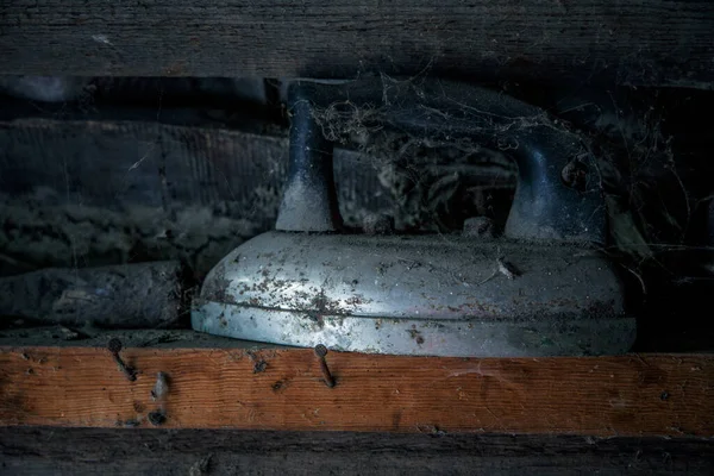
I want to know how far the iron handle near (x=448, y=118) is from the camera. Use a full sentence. The image puts the iron handle near (x=448, y=118) at a depth of 477 mm.
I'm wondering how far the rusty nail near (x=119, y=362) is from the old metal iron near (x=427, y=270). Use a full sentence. distance from the old metal iron near (x=427, y=270) to the rusty nail near (x=119, y=362) is roughly 141 mm
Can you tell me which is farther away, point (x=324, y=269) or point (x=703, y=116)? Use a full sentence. Between point (x=324, y=269) and point (x=703, y=116), the greater distance from the camera belongs to point (x=703, y=116).
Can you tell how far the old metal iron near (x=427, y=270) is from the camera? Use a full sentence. From where the picture was taken, the old metal iron near (x=427, y=270) is about 433 mm away.
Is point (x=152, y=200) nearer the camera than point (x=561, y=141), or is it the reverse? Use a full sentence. Comparing point (x=152, y=200) and point (x=561, y=141), the smaller distance from the camera belongs to point (x=561, y=141).
